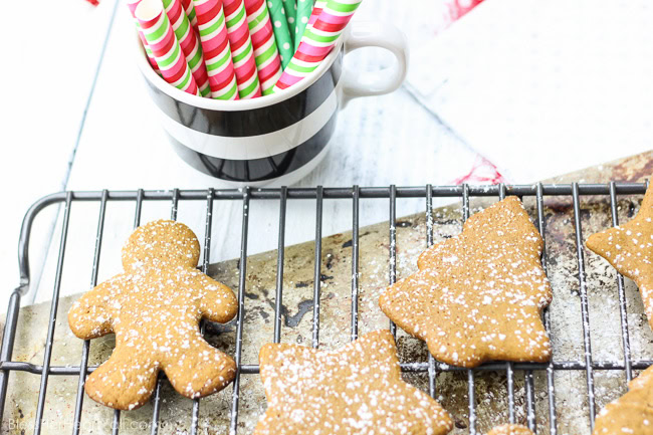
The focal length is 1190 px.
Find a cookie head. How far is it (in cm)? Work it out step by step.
Pixel: (161, 246)
Opposite edges: (123, 250), (199, 243)
Apparent size = √((199 - 123)² + (250 - 243)²) = 76 px
Real size ≈ 3.3 cm
Depth = focal length · real size / apparent size = 1190 · 3.3 / 76 = 51.7 cm
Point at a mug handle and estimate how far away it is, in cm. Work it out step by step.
Pixel: (380, 78)
Opposite edges: (343, 107), (387, 24)
Apparent size = √((387 - 343)² + (107 - 24)²) = 94 px
Real size ≈ 4.1 cm
Depth = focal length · real size / apparent size = 1190 · 4.1 / 94 = 51.9 cm
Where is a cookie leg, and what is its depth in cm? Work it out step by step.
Pixel: (200, 370)
Opposite edges: (168, 376), (235, 364)
Apparent size = √((235 - 168)² + (376 - 364)²) = 68 px
Real size ≈ 2.8 cm
Depth = focal length · real size / apparent size = 1190 · 2.8 / 68 = 49.0 cm
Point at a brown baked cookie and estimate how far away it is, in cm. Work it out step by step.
Pixel: (155, 320)
Opposite edges: (141, 405), (173, 222)
Apparent size = √((173 - 141)² + (405 - 222)²) = 186 px
Real size ≈ 7.8 cm
Depth = focal length · real size / apparent size = 1190 · 7.8 / 186 = 49.9 cm
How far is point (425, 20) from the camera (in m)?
0.607
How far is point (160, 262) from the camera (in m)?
0.513
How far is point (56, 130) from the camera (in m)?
0.596
